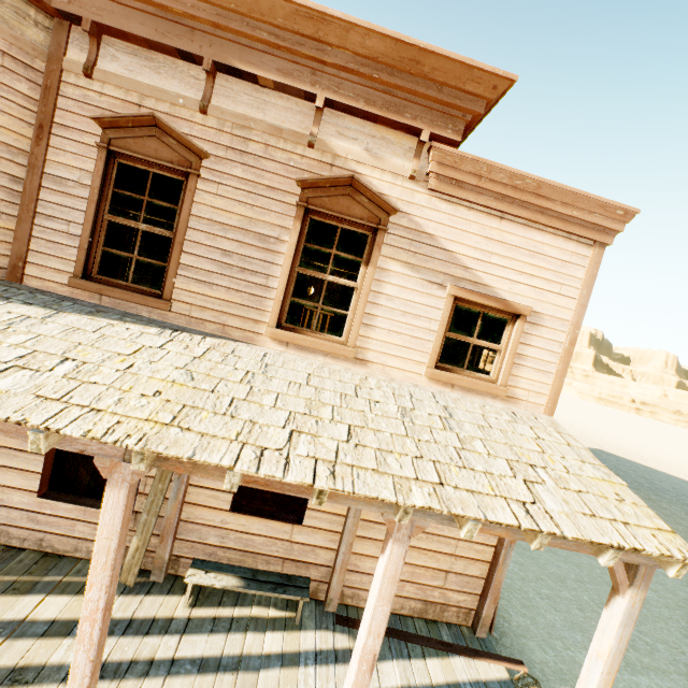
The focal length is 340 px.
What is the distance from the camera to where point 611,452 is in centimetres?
2589

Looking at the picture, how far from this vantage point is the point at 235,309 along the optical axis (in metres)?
4.66

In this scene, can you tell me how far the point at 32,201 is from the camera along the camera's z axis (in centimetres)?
430

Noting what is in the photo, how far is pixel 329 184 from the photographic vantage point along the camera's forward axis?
4.55 metres

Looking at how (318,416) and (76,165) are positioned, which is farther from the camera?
(76,165)

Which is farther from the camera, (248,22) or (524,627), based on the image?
(524,627)

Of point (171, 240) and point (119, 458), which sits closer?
point (119, 458)

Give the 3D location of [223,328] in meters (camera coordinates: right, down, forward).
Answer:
(-1.64, -0.21, 4.68)

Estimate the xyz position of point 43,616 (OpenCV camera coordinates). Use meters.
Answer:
(-3.45, 3.13, 3.95)

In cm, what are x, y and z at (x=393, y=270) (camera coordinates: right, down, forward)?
(70, -102, 479)

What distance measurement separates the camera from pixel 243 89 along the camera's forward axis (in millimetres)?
4410

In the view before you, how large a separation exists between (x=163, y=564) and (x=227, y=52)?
22.0 ft

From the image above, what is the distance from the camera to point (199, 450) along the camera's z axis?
261cm

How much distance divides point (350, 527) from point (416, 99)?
5798 millimetres

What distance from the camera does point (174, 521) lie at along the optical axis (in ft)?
15.4

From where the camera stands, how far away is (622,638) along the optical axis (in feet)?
11.0

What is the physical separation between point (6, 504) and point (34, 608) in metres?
1.48

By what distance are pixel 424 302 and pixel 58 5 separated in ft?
18.4

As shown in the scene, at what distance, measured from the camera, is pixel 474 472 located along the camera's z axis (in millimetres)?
3311

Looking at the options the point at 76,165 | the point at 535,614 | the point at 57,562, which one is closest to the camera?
the point at 76,165

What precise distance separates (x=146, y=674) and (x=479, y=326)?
19.1 feet

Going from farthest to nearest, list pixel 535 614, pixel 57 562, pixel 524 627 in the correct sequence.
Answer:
pixel 535 614
pixel 524 627
pixel 57 562

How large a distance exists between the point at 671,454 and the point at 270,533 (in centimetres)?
4362
